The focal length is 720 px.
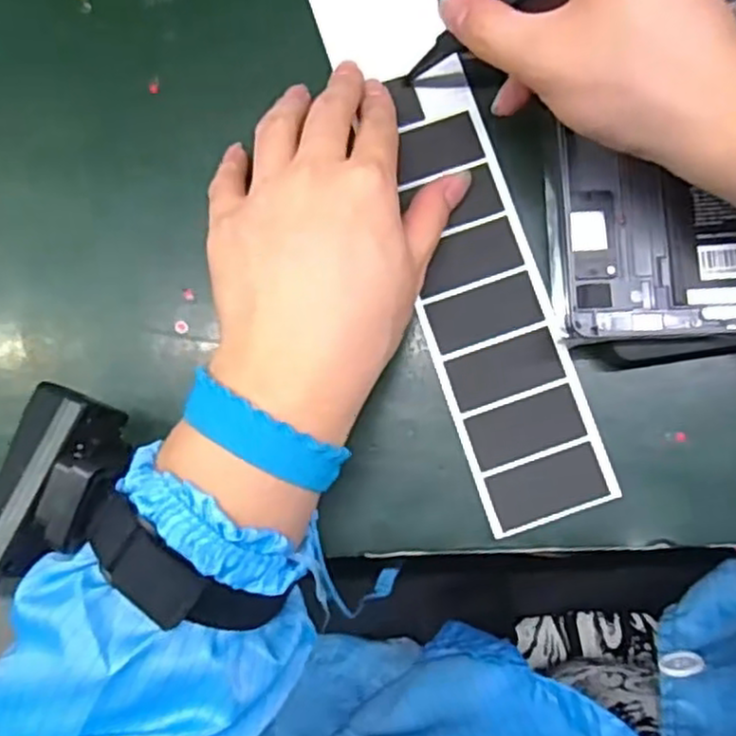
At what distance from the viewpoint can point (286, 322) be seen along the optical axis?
26.1 cm

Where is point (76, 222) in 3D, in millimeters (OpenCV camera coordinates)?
(-134, -68, 339)

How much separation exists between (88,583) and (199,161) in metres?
0.188

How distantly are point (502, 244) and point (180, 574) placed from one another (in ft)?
0.628

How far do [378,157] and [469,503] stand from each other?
15.0cm

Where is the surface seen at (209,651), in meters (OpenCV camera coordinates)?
(-0.056, 0.101, 0.267)

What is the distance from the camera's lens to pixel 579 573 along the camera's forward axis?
0.498 metres

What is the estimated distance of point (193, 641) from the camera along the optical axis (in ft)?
0.873

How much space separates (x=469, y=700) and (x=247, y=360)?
8.16 inches

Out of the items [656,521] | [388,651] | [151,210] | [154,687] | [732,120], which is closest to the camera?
[732,120]

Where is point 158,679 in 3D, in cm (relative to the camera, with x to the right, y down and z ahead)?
(-7.2, 10.8, 26.2)

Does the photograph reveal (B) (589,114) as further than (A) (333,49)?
No

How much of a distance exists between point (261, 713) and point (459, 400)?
14.9 cm

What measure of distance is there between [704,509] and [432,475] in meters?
0.118

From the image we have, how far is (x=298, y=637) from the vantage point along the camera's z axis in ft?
0.983

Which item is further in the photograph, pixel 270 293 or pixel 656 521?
pixel 656 521

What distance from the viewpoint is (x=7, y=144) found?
34.6cm

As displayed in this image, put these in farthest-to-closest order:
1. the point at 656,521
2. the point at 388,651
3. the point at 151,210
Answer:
the point at 388,651
the point at 151,210
the point at 656,521

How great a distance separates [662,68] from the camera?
22.9cm

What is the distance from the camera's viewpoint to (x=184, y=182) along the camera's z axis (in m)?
0.336

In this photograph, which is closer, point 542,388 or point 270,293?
point 270,293

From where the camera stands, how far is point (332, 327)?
262mm

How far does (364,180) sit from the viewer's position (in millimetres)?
270
